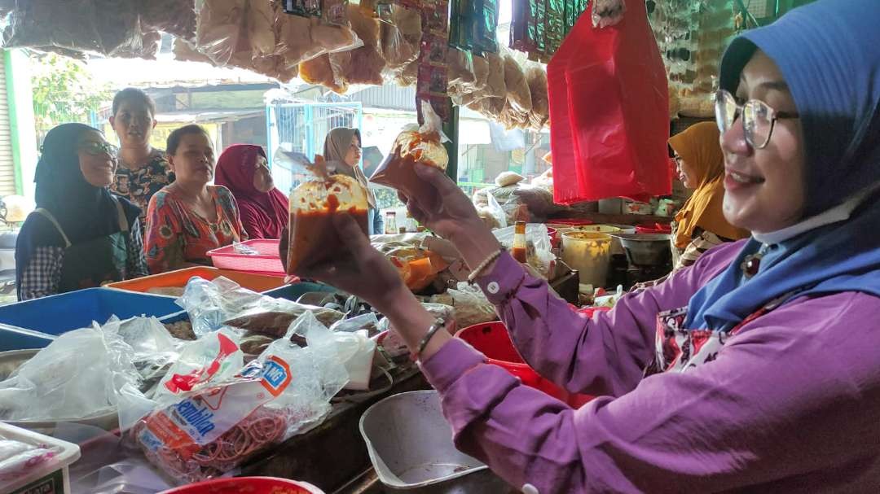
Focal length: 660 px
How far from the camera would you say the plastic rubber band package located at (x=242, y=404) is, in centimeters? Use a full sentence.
The z-distance from the camera to the plastic rubber band package located at (x=242, y=404) is 95 centimeters.

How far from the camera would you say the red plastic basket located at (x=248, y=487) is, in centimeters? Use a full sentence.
The z-distance from the camera to the red plastic basket located at (x=248, y=487) is 83 centimeters.

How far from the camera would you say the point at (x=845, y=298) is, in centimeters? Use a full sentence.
The z-distance from the camera to the point at (x=845, y=298) is 64 centimeters.

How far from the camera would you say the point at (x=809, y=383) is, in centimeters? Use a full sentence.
The z-distance from the camera to the point at (x=809, y=383) is 61 centimeters.

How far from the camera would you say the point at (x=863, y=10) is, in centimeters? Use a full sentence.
The z-distance from the camera to the point at (x=863, y=10) is 68 centimeters.

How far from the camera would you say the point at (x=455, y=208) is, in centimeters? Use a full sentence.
The z-distance from the camera to the point at (x=455, y=208) is 103 centimeters.

